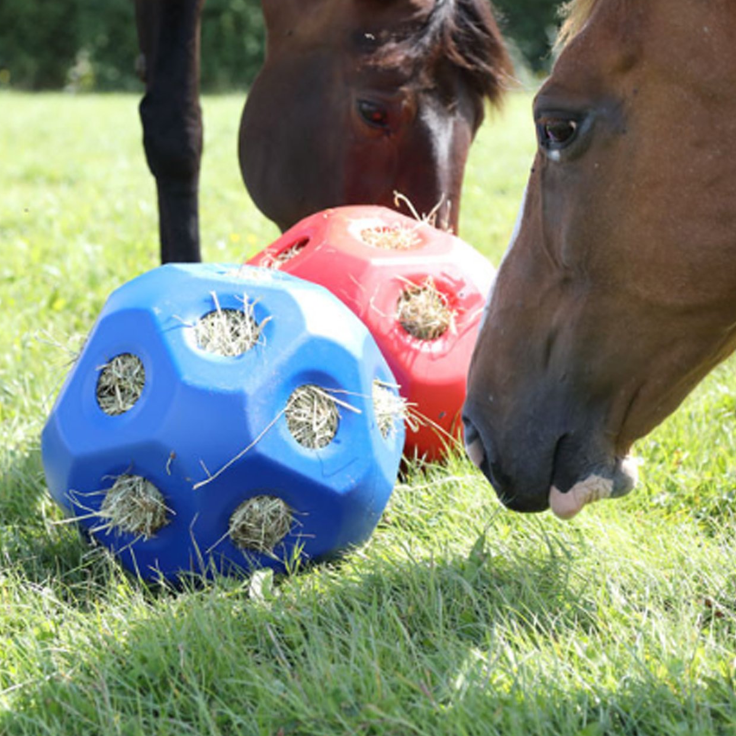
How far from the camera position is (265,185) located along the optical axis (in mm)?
8170

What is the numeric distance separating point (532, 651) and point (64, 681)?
2.88 feet

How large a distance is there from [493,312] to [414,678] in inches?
37.3

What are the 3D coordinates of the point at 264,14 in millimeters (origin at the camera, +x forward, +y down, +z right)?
(8652, -1377, -404)

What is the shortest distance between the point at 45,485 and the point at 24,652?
1.67 m

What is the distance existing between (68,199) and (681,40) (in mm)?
11646

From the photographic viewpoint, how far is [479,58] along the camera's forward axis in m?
7.66

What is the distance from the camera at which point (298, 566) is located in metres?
5.08

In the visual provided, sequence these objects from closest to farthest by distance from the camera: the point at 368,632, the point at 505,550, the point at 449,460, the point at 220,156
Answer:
the point at 368,632, the point at 505,550, the point at 449,460, the point at 220,156

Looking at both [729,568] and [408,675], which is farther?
[729,568]

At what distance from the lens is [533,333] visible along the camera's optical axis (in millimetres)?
4461

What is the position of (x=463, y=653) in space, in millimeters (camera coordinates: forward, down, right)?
(4220, 542, 182)

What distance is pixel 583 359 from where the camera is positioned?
435 centimetres

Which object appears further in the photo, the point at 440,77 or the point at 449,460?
the point at 440,77

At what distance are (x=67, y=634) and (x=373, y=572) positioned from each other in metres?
0.73

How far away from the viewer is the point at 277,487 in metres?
4.94

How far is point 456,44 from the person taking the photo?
7606 mm

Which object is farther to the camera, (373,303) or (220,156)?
(220,156)

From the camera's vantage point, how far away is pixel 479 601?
4.69 meters

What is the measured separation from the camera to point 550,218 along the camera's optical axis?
14.4ft

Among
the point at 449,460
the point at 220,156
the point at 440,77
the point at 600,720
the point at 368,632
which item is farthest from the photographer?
the point at 220,156

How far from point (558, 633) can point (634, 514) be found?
1374 mm

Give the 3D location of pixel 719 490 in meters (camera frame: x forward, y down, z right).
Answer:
(5.91, 0.33, 0.93)
